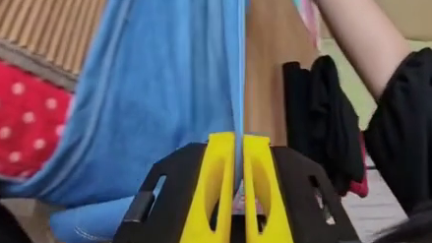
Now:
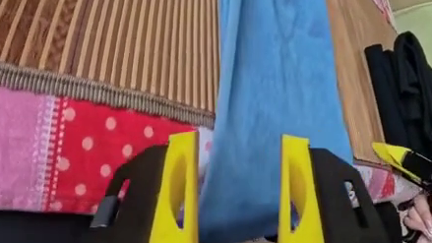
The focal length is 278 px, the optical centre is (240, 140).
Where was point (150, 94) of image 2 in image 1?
[27, 51]
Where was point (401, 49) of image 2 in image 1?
[317, 70]
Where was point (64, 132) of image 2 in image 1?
out of view
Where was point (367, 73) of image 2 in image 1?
[281, 87]
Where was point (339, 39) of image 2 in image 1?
[256, 49]
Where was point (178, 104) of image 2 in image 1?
[56, 67]
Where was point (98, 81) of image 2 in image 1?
out of view
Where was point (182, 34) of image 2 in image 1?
[78, 0]
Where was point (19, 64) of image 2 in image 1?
out of view
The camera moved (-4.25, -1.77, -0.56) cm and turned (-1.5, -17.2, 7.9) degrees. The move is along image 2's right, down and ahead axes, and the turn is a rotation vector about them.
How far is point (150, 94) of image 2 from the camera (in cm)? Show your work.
Match in image 1: (27, 51)
Lens distortion: too large to triangulate
Depth by eye ≈ 21.6 cm
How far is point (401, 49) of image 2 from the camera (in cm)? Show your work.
Match in image 1: (317, 70)
Lens distortion: too large to triangulate
Depth by eye ≈ 69.4 cm
